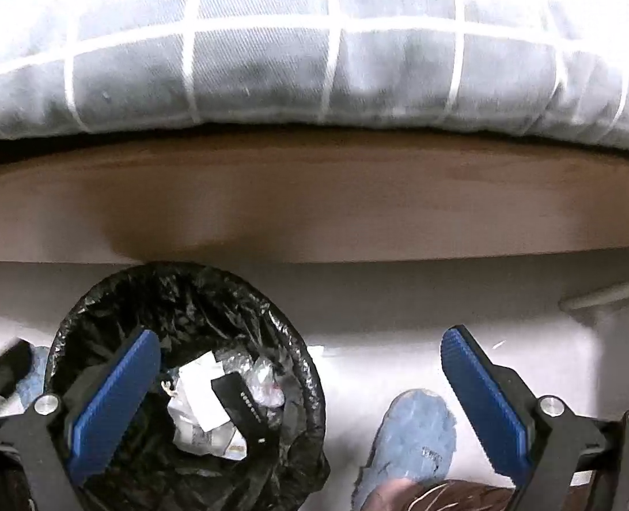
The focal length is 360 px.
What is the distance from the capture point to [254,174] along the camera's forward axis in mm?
190

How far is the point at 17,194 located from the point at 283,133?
0.199 meters

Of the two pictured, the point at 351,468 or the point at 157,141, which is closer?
the point at 157,141

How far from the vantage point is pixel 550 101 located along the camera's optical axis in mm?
116

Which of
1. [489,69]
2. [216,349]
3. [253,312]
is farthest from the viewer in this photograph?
[216,349]

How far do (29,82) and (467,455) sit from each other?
66.8 centimetres

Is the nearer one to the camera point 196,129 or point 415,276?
point 196,129

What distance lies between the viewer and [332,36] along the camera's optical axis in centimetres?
10.4

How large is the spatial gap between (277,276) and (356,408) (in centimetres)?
24.4

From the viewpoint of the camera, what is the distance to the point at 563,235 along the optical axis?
290mm

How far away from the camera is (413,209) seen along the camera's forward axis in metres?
0.233

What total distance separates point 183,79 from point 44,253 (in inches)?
11.91

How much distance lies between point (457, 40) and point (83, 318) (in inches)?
14.73

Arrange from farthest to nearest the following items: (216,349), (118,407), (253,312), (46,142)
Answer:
(216,349) > (253,312) > (46,142) > (118,407)

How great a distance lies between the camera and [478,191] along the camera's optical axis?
0.211 metres

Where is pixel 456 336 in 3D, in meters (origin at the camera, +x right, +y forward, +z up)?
(0.046, 0.107, -0.027)

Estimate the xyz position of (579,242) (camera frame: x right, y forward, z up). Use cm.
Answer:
(29.2, 31.2, 0.9)

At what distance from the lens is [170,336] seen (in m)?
0.414

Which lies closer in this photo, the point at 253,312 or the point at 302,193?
the point at 302,193

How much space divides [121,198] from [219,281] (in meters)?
0.129

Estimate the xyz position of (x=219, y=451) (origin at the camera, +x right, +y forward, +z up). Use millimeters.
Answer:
(-134, 443, -284)

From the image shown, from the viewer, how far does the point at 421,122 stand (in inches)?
5.32

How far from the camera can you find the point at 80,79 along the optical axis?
0.323 feet
